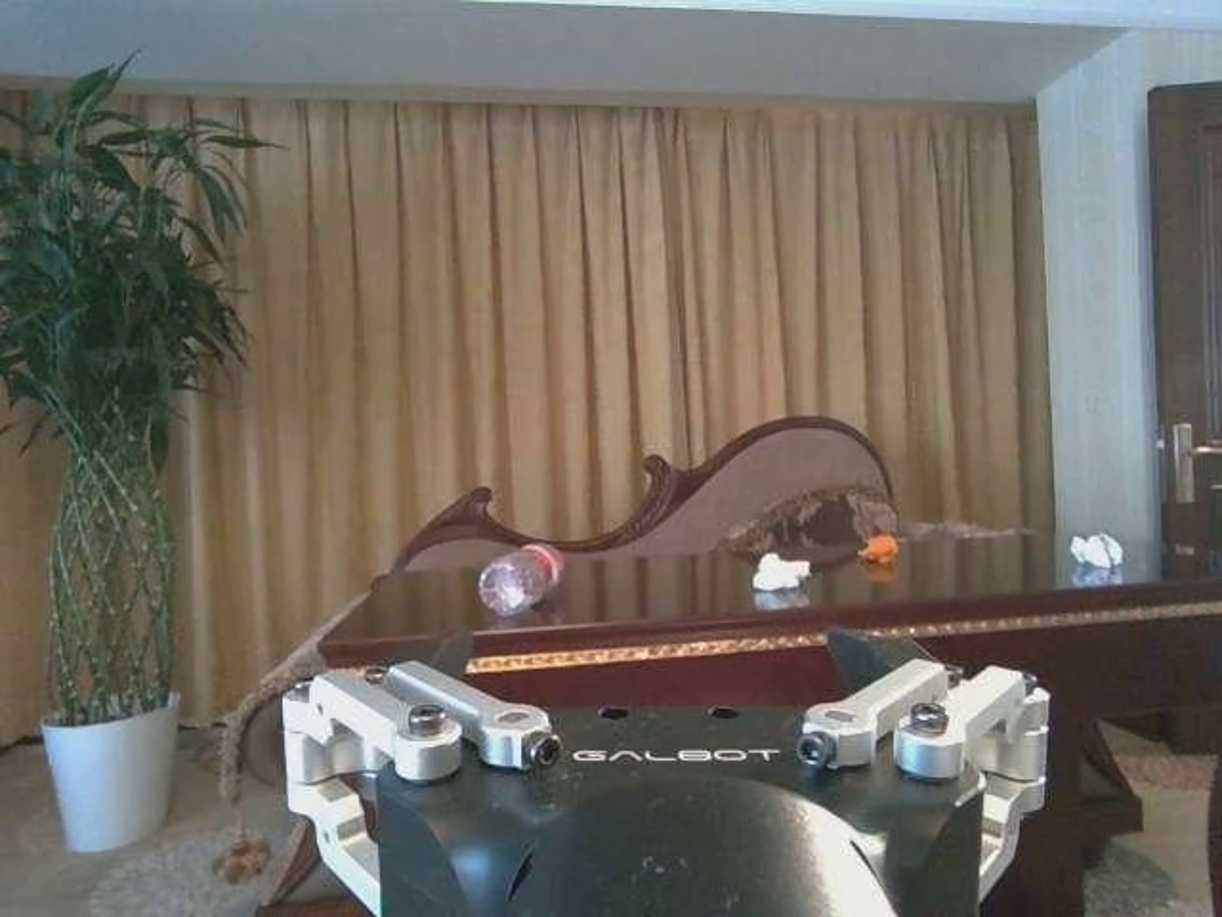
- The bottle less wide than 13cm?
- Yes
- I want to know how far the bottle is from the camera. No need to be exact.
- 85cm
